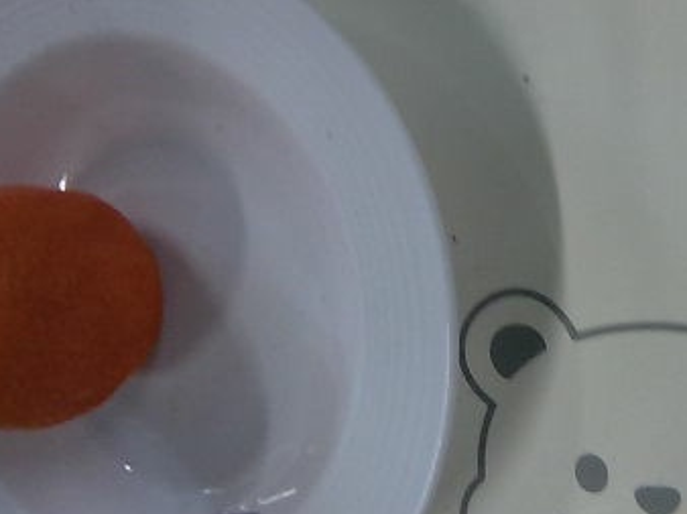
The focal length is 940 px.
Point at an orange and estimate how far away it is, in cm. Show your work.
Pixel: (17, 295)
Edge pixels: (13, 187), (13, 427)
Size in pixels = 427 - 187 = 240 px
Physical size ≈ 6.5 cm
Distance = focal length × physical size / size in pixels = 940 × 6.5 / 240 = 25.5 cm
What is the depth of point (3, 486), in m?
0.295
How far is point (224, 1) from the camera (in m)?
0.247
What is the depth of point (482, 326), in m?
0.254
